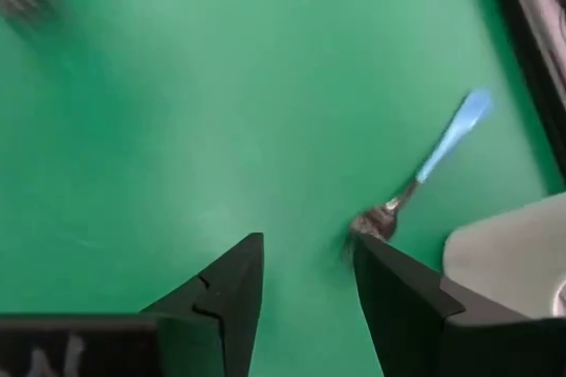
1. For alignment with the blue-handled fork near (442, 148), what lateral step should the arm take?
right by 3.7 inches
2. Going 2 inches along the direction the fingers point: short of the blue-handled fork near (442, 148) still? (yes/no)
yes
